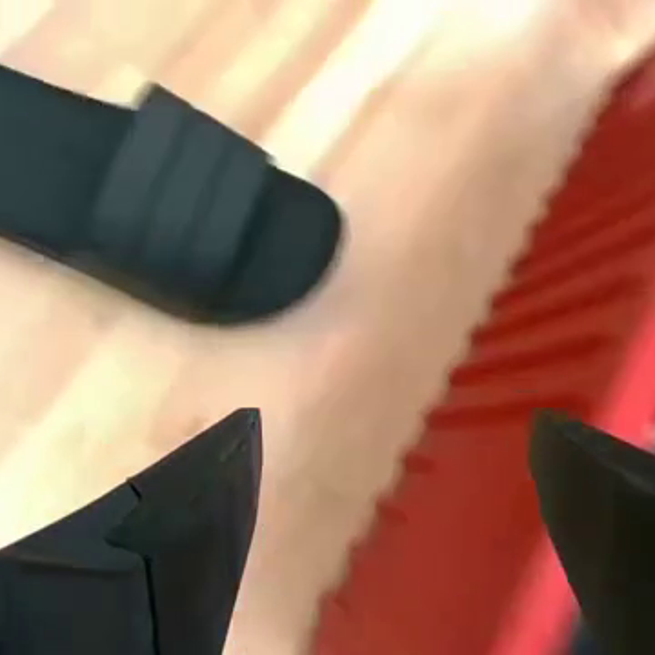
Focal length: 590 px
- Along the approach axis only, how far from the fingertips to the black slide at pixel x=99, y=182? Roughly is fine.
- Still 0.22 metres.
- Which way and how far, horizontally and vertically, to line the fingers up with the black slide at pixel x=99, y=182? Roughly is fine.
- Adjust 0.14 metres to the left and 0.02 metres up.
